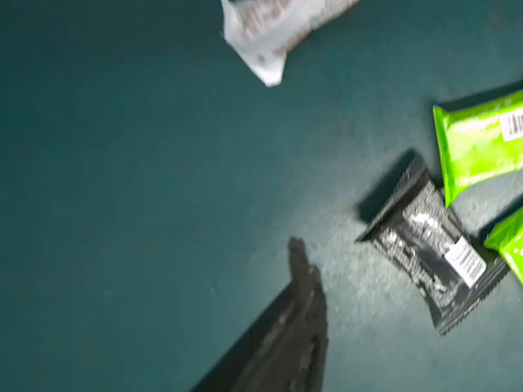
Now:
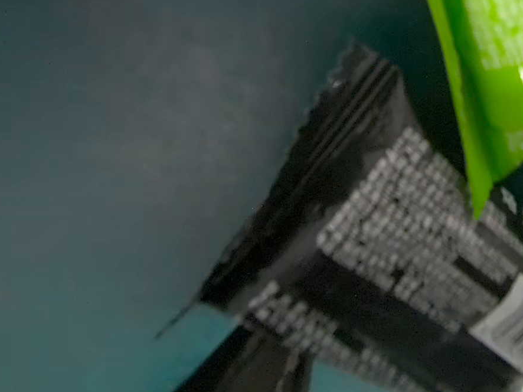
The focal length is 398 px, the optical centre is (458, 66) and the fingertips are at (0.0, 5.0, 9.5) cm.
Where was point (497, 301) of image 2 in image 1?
[454, 244]
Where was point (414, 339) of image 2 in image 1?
[428, 256]
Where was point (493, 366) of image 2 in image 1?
[452, 272]
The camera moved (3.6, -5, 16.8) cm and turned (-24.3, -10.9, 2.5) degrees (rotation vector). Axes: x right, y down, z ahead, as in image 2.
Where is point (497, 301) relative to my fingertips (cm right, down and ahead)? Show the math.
In image 1: (454, 244)
Lens distortion: small
Corrected for the turn = (454, 244) rotated by (24.3, 10.9, -2.5) degrees = (532, 64)
Parallax in y = 64 − 301 = -237 px
Pixels from centre = 64 − 66 = -2 px
Depth = (focal length × move down − pixels from centre × move ahead) ÷ parallax = (398 × (-5) − (-2) × 16.8) ÷ (-237) = (-1990 − (-33.6)) ÷ (-237) = -1956.4 ÷ (-237) = 8.3 cm
Right of the camera ≈ 0.8 cm
Down from the camera ≈ 4.6 cm
From the fingertips = (right, down, depth) − fingertips = (0.8, 4.6, 8.3) − (0.0, 5.0, 9.5) = (0.8, -0.4, -1.2) cm
Between the fingers? yes
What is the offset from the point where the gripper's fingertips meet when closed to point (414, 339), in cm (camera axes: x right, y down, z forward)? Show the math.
In image 1: (428, 256)
Lens distortion: small
Corrected for the turn = (428, 256) rotated by (24.3, 10.9, -2.5) degrees = (508, 74)
Parallax in y = 74 − 339 = -265 px
Pixels from centre = 74 − 66 = 8 px
Depth = (focal length × move down − pixels from centre × move ahead) ÷ parallax = (398 × (-5) − 8 × 16.8) ÷ (-265) = (-1990 − 134.4) ÷ (-265) = -2124.4 ÷ (-265) = 8.0 cm
Right of the camera ≈ -0.9 cm
Down from the camera ≈ 5.2 cm
From the fingertips = (right, down, depth) − fingertips = (-0.9, 5.2, 8.0) − (0.0, 5.0, 9.5) = (-0.9, 0.2, -1.5) cm
Between the fingers? yes
